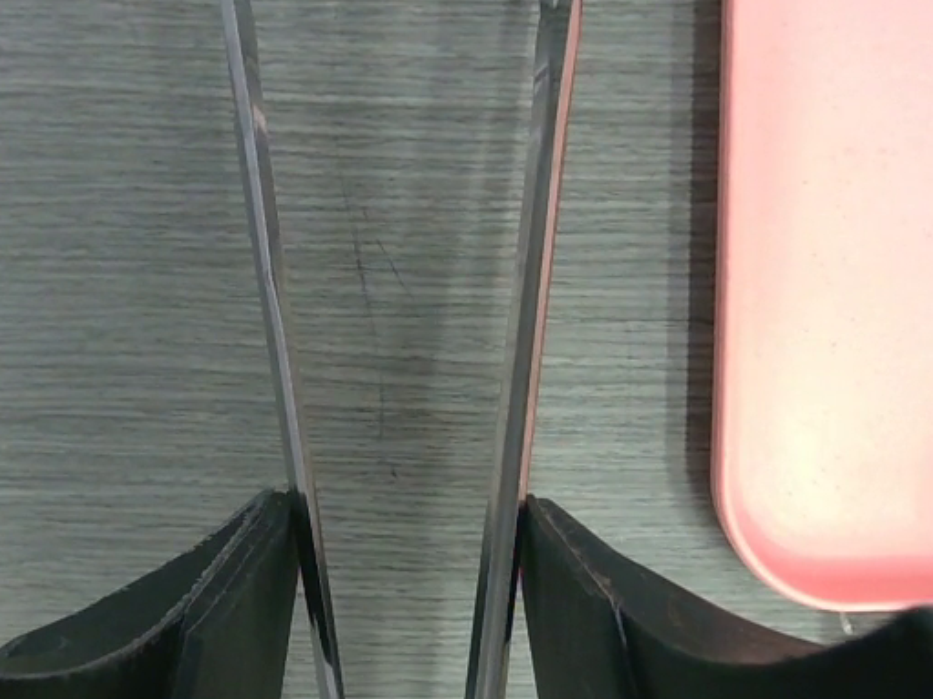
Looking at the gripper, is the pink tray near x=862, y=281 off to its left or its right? Right
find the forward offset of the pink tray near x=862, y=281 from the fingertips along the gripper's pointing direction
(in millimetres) 56 millimetres
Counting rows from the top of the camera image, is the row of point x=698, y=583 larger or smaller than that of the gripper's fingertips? Larger
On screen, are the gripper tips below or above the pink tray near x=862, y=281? Below
